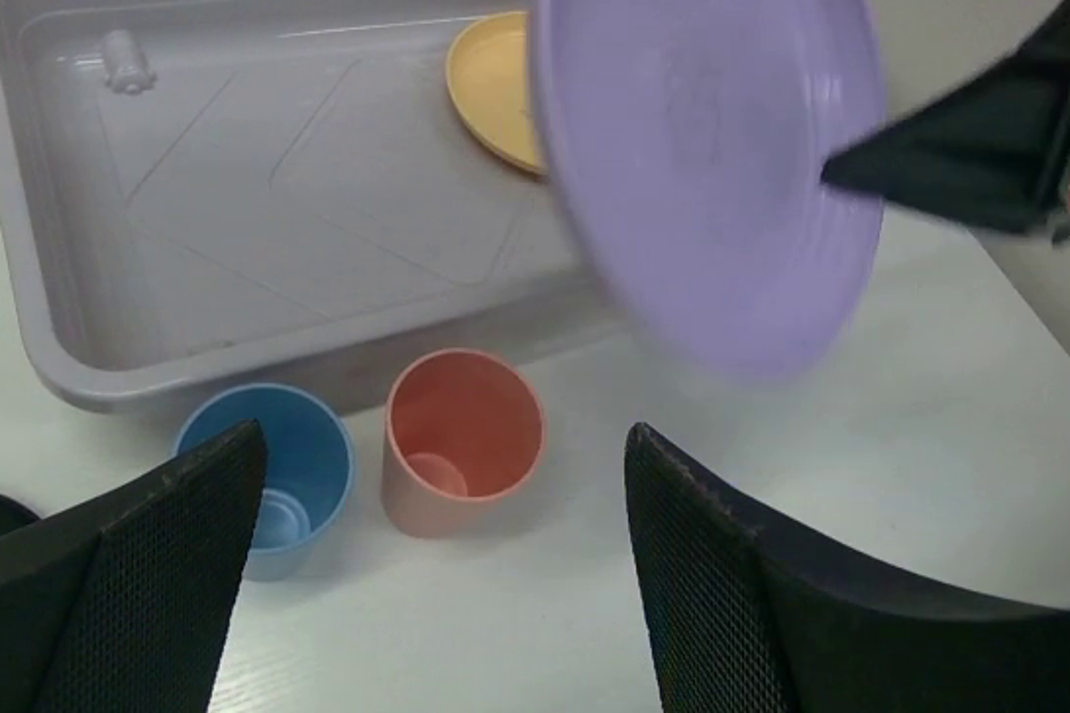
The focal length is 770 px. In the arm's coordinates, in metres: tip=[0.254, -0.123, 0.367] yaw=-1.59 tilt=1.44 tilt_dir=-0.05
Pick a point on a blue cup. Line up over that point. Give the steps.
Blue cup: pixel (307, 438)
Where the gripper would land: (319, 687)
Error right in the image ≈ -0.024 m
Error up in the image ≈ 0.114 m
Image right, in the arm's axes = (cos(yaw), sin(yaw)) = (cos(-1.59), sin(-1.59)) = (-0.019, -1.000)
Image up, in the arm's axes = (-sin(yaw), cos(yaw)) = (1.000, -0.019)
Move = error right * image right + error up * image up = -0.024 * (-0.019, -1.000) + 0.114 * (1.000, -0.019) = (0.114, 0.022) m
New position = tip + move = (0.254, -0.123) + (0.114, 0.022) = (0.368, -0.101) m
Distance to move = sqrt(0.114^2 + 0.022^2) = 0.116 m
Lined up before the move (within 0.02 m)? 0.116 >= 0.02, so no
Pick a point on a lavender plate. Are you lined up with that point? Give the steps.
Lavender plate: pixel (703, 44)
Where the gripper would land: (319, 687)
Error right in the image ≈ 0.097 m
Error up in the image ≈ 0.176 m
Image right, in the arm's axes = (cos(yaw), sin(yaw)) = (cos(-1.59), sin(-1.59)) = (-0.019, -1.000)
Image up, in the arm's axes = (-sin(yaw), cos(yaw)) = (1.000, -0.019)
Move = error right * image right + error up * image up = 0.097 * (-0.019, -1.000) + 0.176 * (1.000, -0.019) = (0.174, -0.100) m
New position = tip + move = (0.254, -0.123) + (0.174, -0.100) = (0.428, -0.223) m
Distance to move = sqrt(0.174^2 + (-0.100)^2) = 0.201 m
Lined up (within 0.02 m)? 0.201 >= 0.02, so no
